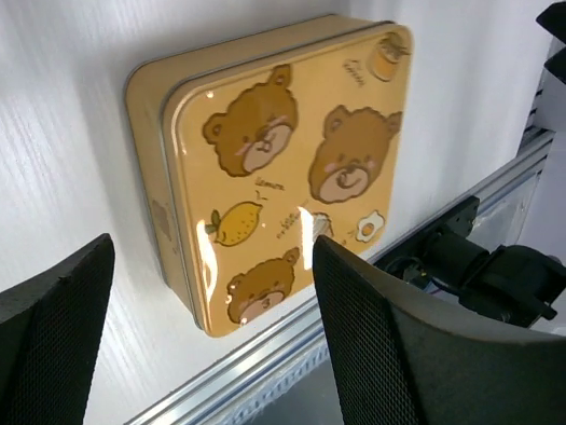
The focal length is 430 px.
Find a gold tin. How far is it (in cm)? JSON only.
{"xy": [265, 131], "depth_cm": 23.2}
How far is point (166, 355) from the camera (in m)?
0.363
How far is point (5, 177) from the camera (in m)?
0.226
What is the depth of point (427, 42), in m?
0.384
